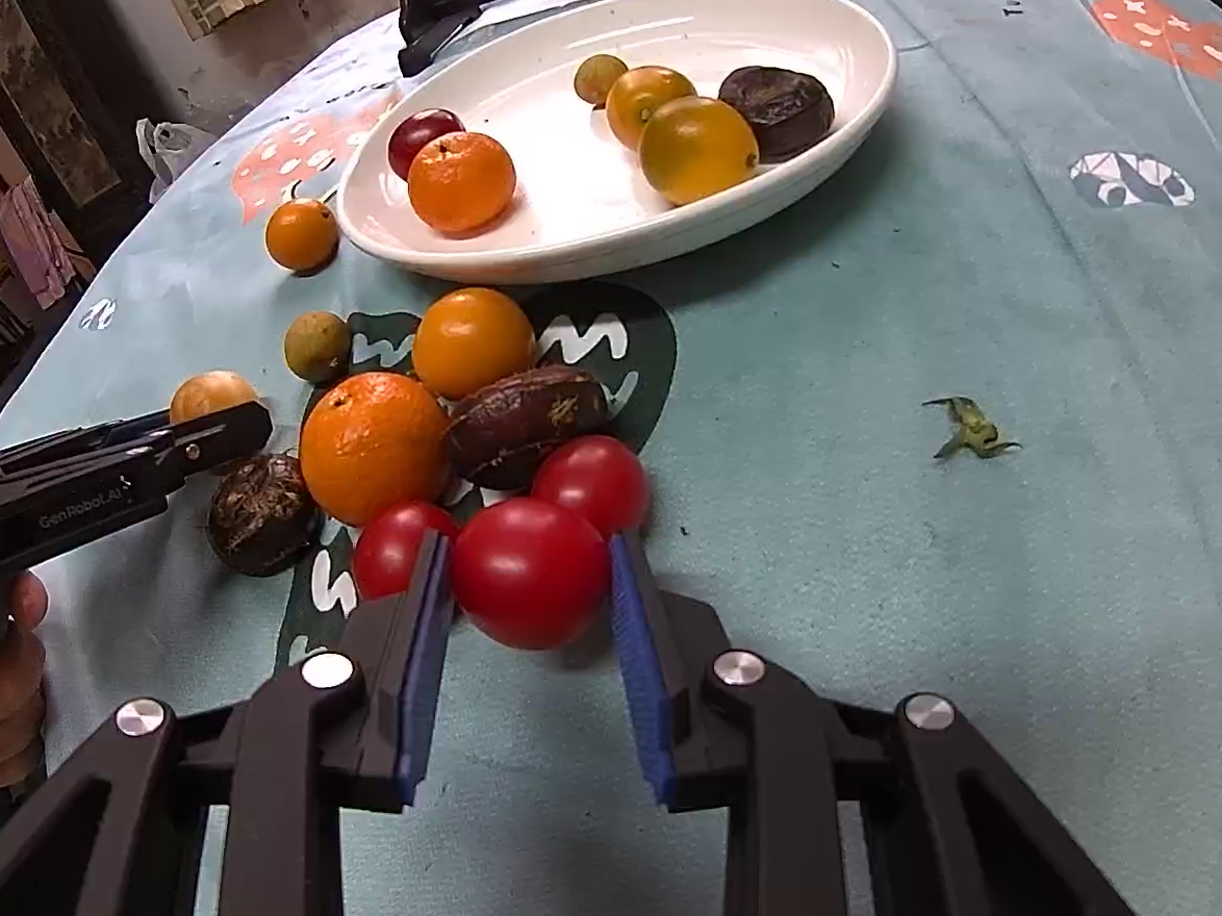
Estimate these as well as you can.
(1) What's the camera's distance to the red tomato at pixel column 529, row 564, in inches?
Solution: Approximately 4.3 in.
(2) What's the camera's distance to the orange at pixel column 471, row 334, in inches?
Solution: Approximately 7.3 in.
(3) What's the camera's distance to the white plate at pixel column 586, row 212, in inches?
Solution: Approximately 9.4 in.
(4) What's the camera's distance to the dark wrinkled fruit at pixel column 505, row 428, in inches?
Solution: Approximately 5.9 in.
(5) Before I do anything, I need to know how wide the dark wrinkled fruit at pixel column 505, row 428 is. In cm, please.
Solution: Roughly 2.1 cm.
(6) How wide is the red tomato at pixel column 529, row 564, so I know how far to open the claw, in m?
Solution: It measures about 0.028 m.
